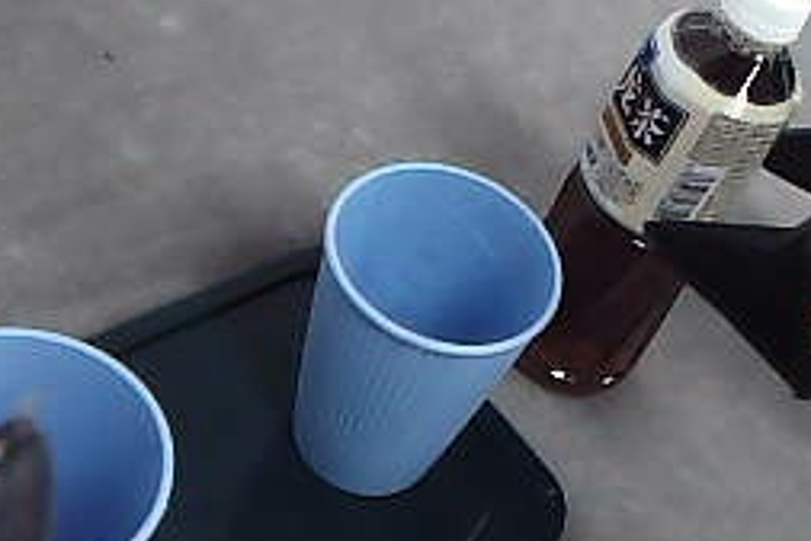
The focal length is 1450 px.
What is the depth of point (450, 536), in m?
0.555
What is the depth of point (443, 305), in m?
0.559
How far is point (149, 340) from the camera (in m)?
0.566
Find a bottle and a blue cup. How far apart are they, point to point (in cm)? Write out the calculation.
Bottle: at (693, 116), depth ~ 53.6 cm
Blue cup: at (437, 280), depth ~ 55.5 cm
Difference across the image ~ 11.5 cm
Depth difference = 55.5 - 53.6 = 1.9 cm
Distance = sqrt(difference across the image**2 + depth difference**2) = sqrt(11.5**2 + 1.9**2) = 11.7 cm
